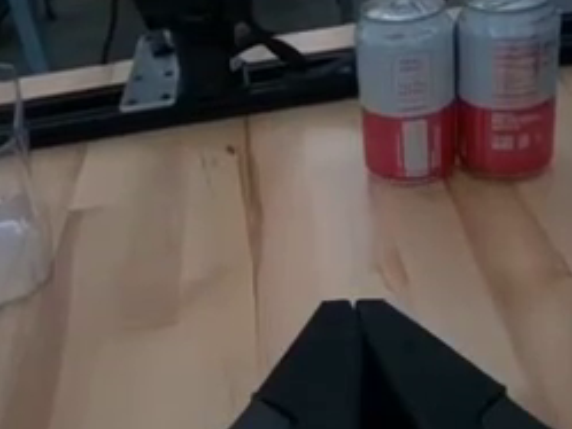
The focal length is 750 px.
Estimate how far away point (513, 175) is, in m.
0.516
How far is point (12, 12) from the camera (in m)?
2.737
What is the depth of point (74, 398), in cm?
40.4
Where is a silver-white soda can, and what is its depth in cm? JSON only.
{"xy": [405, 26], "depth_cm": 47.6}
